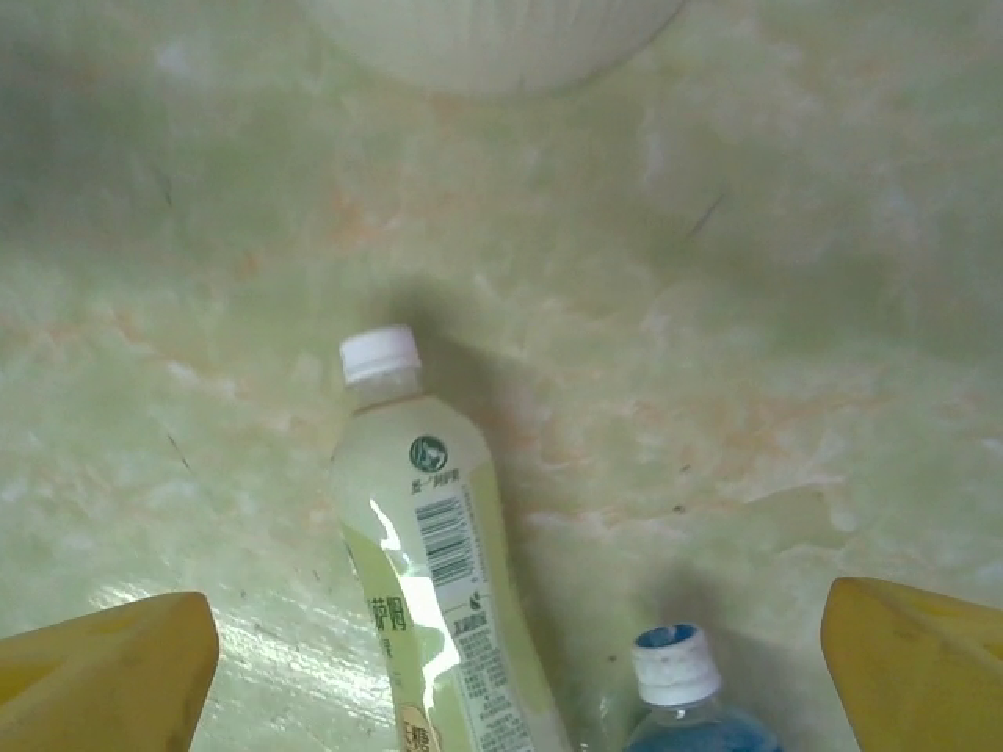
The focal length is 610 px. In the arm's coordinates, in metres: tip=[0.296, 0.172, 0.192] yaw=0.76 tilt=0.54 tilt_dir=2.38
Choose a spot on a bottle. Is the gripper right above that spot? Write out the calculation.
Bottle: at (412, 473)
Where the gripper would land: (528, 501)
Offset right in the picture: about -0.039 m
Offset up in the picture: about 0.016 m
Picture right, in the arm's axes = (cos(yaw), sin(yaw)) = (cos(0.76), sin(0.76)) = (0.725, 0.689)
Picture up, in the arm's axes = (-sin(yaw), cos(yaw)) = (-0.689, 0.725)
Move = offset right * picture right + offset up * picture up = -0.039 * (0.725, 0.689) + 0.016 * (-0.689, 0.725) = (-0.039, -0.015) m
New position = tip + move = (0.296, 0.172) + (-0.039, -0.015) = (0.257, 0.157) m
Length of the move = sqrt((-0.039)^2 + (-0.015)^2) = 0.042 m
Lined up (within 0.02 m)? 0.042 >= 0.02, so no
